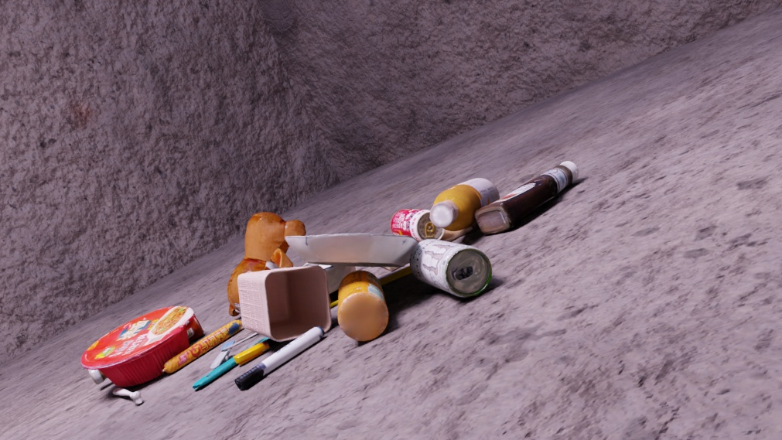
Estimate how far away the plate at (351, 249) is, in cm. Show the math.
Opposite edges: (286, 240), (416, 244)
Real span ≈ 17.5 cm
Apparent span = √((416 - 286)² + (244 - 240)²) = 130 px
Focal length ≈ 710 px
Depth = focal length × real span / apparent span = 710 × 17.5 / 130 = 95.6 cm
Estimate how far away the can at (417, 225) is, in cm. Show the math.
Opposite edges: (390, 228), (444, 230)
Real span ≈ 8.8 cm
Apparent span = √((444 - 390)² + (230 - 228)²) = 54 px
Depth = focal length × real span / apparent span = 710 × 8.8 / 54 = 115.7 cm
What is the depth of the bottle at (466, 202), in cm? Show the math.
Opposite edges: (431, 221), (496, 188)
Real span ≈ 11.3 cm
Apparent span = √((496 - 431)² + (221 - 188)²) = 73 px
Depth = focal length × real span / apparent span = 710 × 11.3 / 73 = 109.9 cm
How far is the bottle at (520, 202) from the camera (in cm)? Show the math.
Opposite edges: (478, 228), (577, 171)
Real span ≈ 17.2 cm
Apparent span = √((577 - 478)² + (228 - 171)²) = 114 px
Depth = focal length × real span / apparent span = 710 × 17.2 / 114 = 107.1 cm
